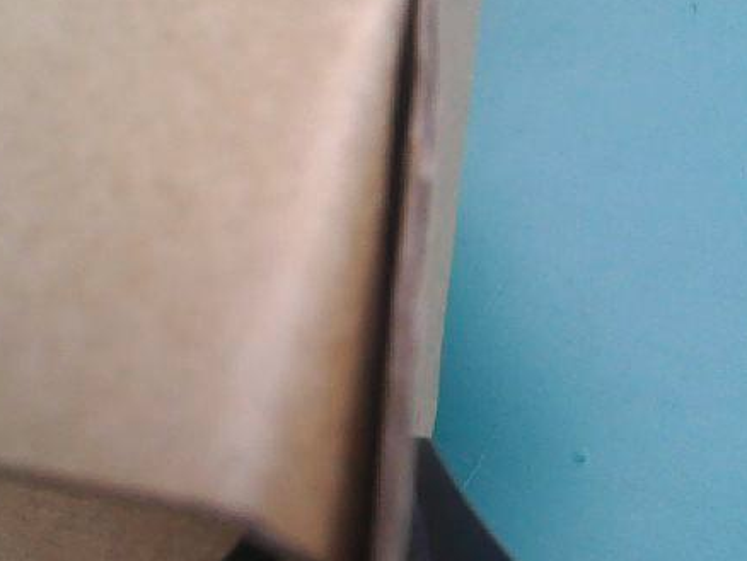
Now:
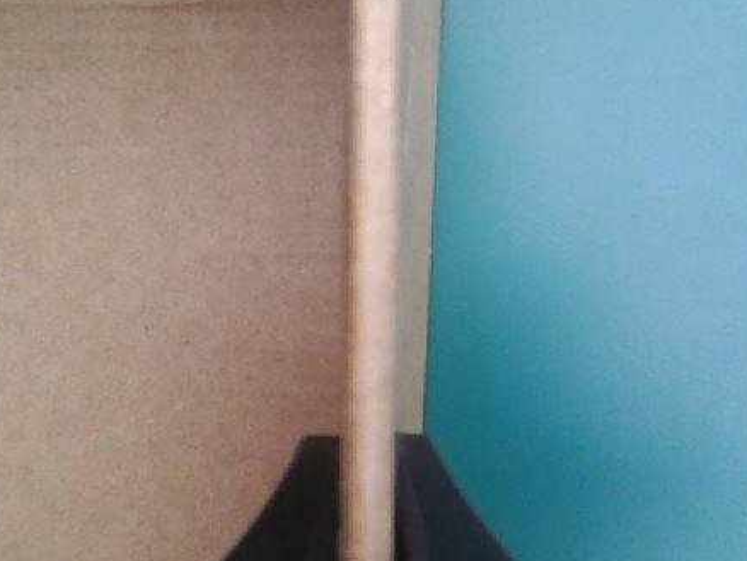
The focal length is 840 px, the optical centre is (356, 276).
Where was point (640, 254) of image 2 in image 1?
[631, 78]
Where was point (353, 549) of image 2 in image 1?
moved
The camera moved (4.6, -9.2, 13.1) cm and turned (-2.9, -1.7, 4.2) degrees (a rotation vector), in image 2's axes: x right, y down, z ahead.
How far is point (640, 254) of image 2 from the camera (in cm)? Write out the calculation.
Match in image 1: (631, 78)
Lens distortion: small
Corrected for the turn = (631, 78) rotated by (2.9, 1.7, -4.2) degrees = (646, 9)
Disparity in y = 9 - 254 = -245 px
Pixels from centre = 9 - 276 = -267 px
Depth = (focal length * move down - pixels from centre * move ahead) / disparity = (840 * (-9.2) - (-267) * 13.1) / (-245) = (-7728 - (-3497.7)) / (-245) = -4230.3 / (-245) = 17.3 cm
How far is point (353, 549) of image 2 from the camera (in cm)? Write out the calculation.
Match in image 1: it moved, so can't triangulate
Depth ~ 8.8 cm
